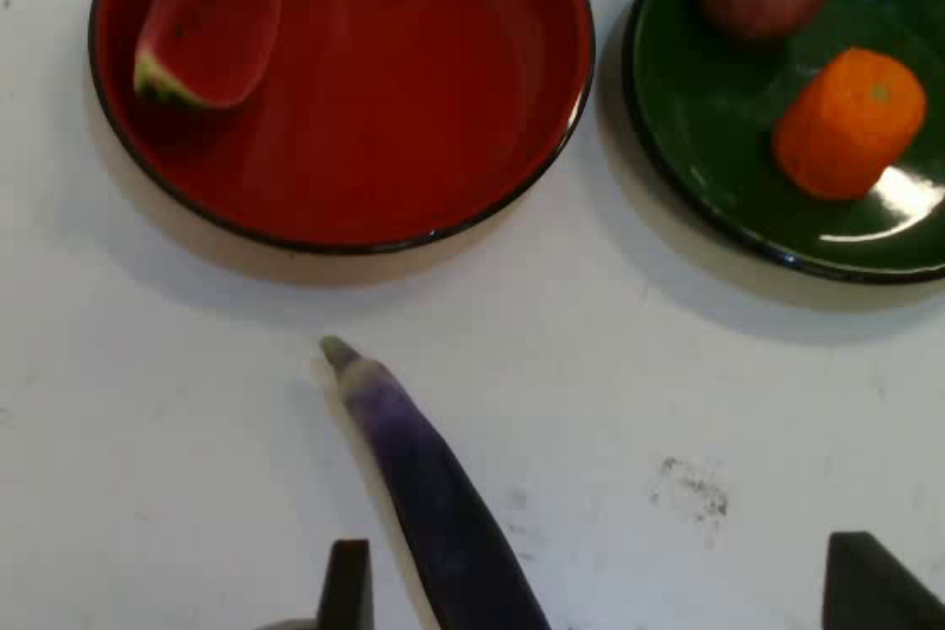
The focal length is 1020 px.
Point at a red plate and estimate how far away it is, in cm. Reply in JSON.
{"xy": [370, 235], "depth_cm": 48.3}
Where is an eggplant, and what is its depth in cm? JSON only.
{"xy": [449, 524], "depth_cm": 42.8}
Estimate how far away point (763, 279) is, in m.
0.51
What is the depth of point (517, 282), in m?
0.50
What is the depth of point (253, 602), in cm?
43.9
